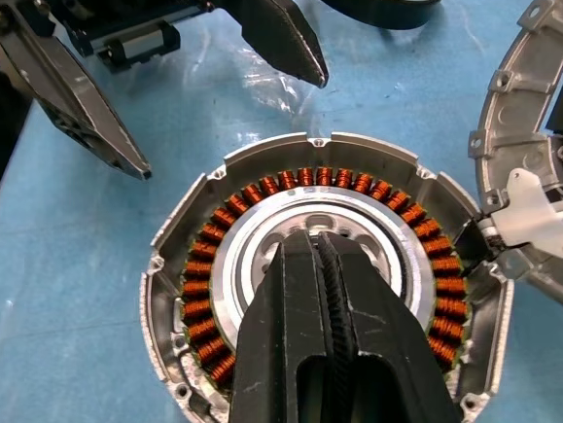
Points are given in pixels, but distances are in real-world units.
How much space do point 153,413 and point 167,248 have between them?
2.13 inches

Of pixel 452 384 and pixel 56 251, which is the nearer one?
pixel 452 384

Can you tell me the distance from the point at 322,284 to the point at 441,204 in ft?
0.197

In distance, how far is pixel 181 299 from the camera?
11.0 cm

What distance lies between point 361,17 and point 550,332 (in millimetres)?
167

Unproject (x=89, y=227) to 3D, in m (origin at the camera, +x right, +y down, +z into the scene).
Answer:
(-0.080, 0.007, 0.157)

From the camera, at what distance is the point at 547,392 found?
121 mm

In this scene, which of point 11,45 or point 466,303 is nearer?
point 466,303

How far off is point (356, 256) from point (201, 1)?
145 millimetres

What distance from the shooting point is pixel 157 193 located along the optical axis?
16.4 centimetres

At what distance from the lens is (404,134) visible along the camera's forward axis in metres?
0.178

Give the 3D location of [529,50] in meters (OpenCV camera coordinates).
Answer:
(0.064, -0.042, 0.100)

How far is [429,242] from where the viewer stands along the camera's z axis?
111 mm

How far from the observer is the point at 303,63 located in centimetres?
14.8

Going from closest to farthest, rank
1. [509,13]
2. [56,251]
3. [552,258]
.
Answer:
1. [552,258]
2. [56,251]
3. [509,13]

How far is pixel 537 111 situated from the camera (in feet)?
0.320

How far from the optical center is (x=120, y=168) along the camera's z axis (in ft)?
0.462

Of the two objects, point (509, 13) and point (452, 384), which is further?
point (509, 13)

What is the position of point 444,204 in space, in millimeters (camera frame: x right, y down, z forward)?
(49, -2, 117)

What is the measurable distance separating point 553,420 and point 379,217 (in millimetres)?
80

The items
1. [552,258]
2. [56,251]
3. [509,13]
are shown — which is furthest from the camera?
[509,13]

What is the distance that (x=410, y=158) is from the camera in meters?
0.120

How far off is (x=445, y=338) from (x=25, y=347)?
5.39 inches
